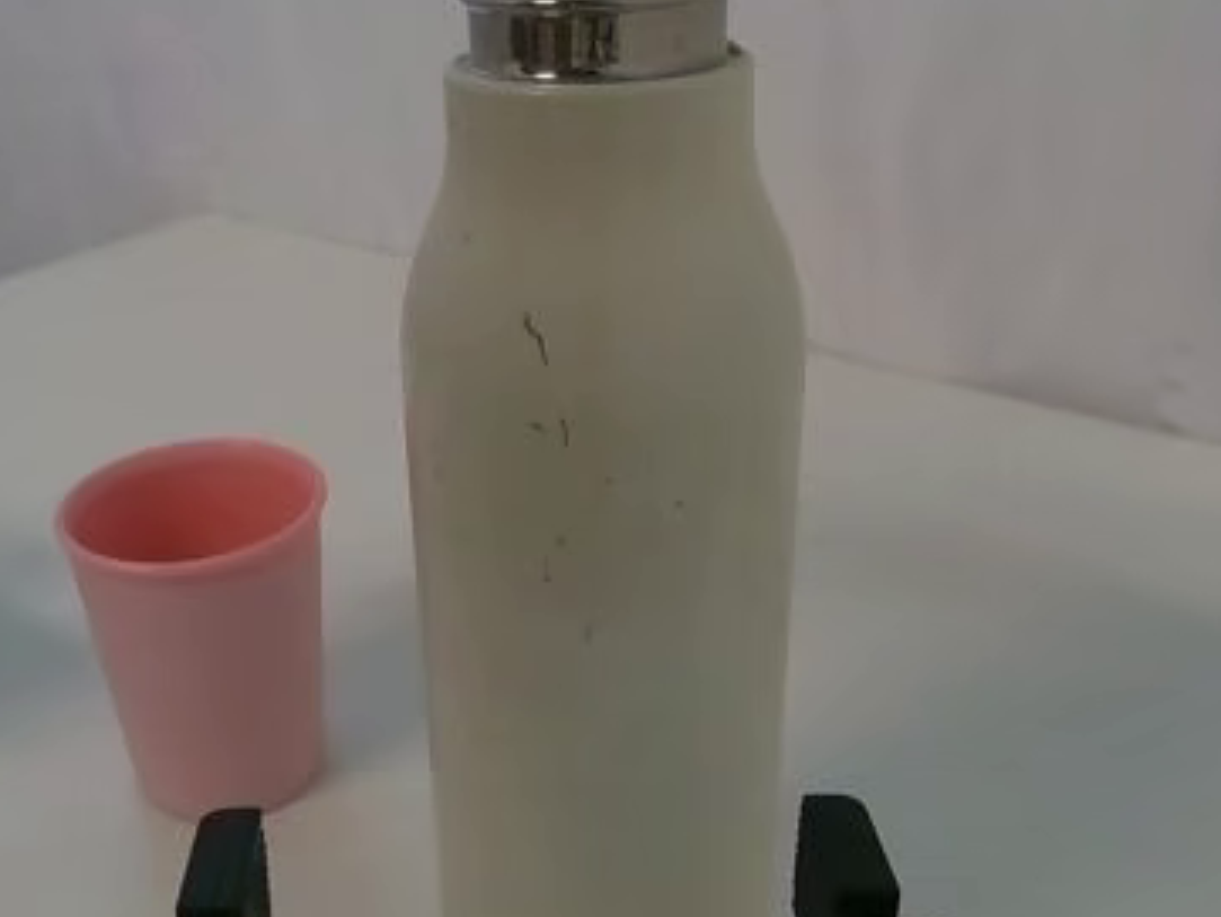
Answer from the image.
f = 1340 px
Question: Can you estimate how wide the pink cup actually is in millimeters?
Answer: around 56 mm

Question: Order the bottle and the pink cup by distance to the camera: which is closest?
Answer: the bottle

Question: Can u tell how long the pink cup is
Use millimeters.
Answer: around 100 mm

Question: What is the distance between the bottle at pixel x=600, y=309 and the pink cup at pixel x=204, y=681, measured point to point in millimeters?
Answer: around 179 mm

